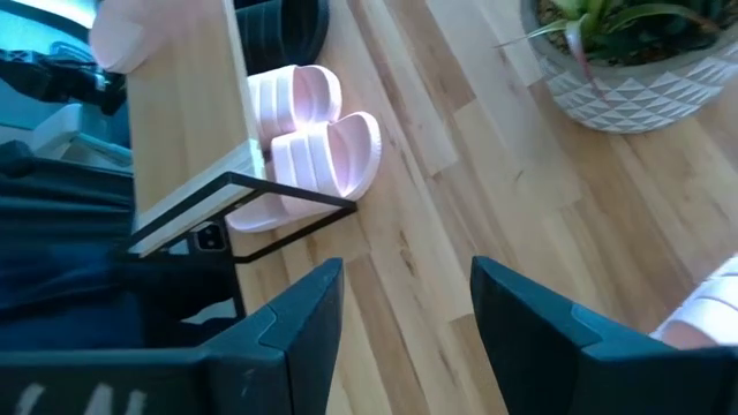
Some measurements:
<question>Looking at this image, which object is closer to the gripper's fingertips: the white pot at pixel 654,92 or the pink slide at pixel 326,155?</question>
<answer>The white pot.</answer>
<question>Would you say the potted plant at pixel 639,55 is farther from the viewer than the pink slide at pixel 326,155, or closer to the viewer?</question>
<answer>Closer.</answer>
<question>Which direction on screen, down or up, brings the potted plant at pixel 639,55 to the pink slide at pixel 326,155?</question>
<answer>Down.</answer>
